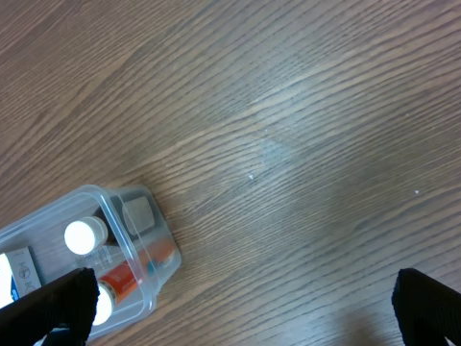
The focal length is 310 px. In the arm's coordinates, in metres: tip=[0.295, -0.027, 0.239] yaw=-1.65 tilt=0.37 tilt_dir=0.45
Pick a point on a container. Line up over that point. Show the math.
Container: at (125, 216)
Going straight down, the gripper lands at: (287, 179)
Error right in the picture: about -0.149 m
Error up in the picture: about -0.029 m
Picture right, in the arm's axes = (cos(yaw), sin(yaw)) = (cos(-1.65), sin(-1.65)) = (-0.079, -0.997)
Picture up, in the arm's axes = (-sin(yaw), cos(yaw)) = (0.997, -0.079)
Move = error right * picture right + error up * picture up = -0.149 * (-0.079, -0.997) + (-0.029) * (0.997, -0.079) = (-0.017, 0.151) m
Goal = tip + move = (0.295, -0.027) + (-0.017, 0.151) = (0.278, 0.124) m
Distance to move = sqrt((-0.017)^2 + 0.151^2) = 0.152 m
Lined up before the move (within 0.02 m)? 0.152 >= 0.02, so no
